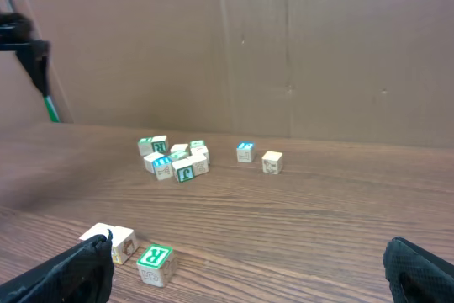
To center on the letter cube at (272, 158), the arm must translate right.
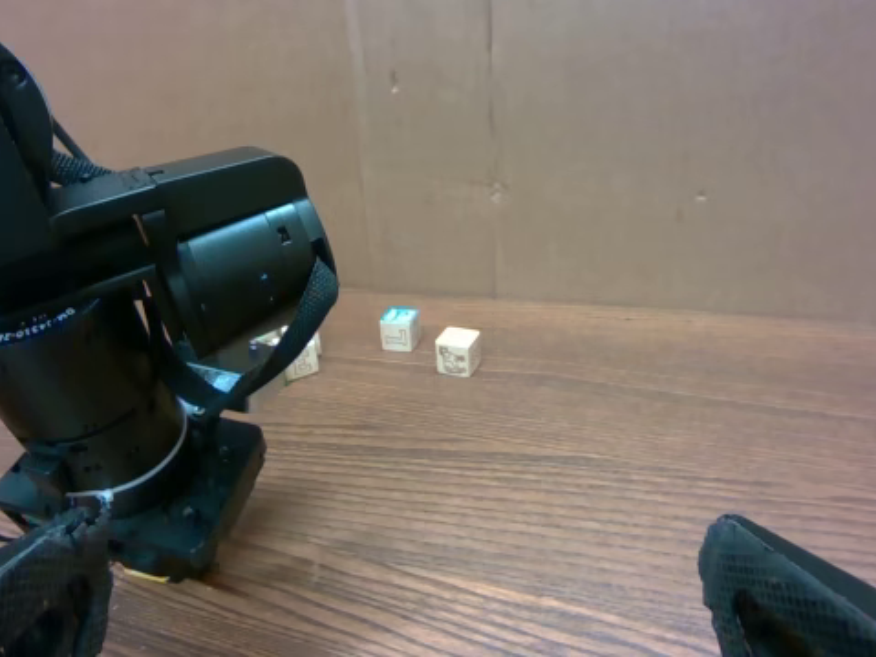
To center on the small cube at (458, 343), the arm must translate right.
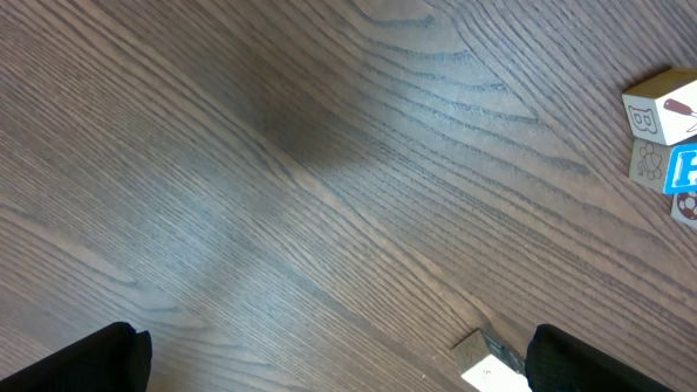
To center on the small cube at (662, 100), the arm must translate right.
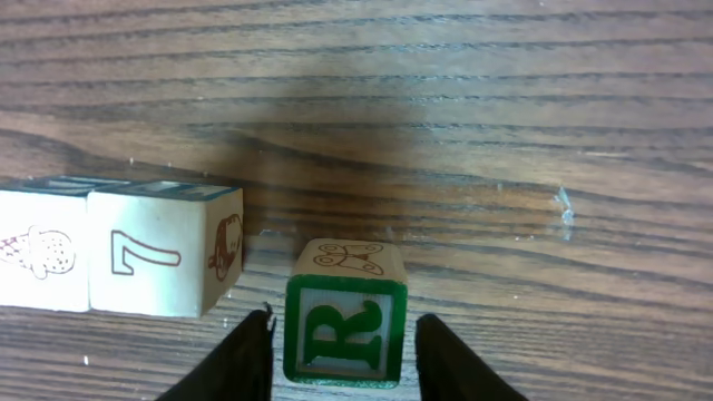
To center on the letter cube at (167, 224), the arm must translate left.
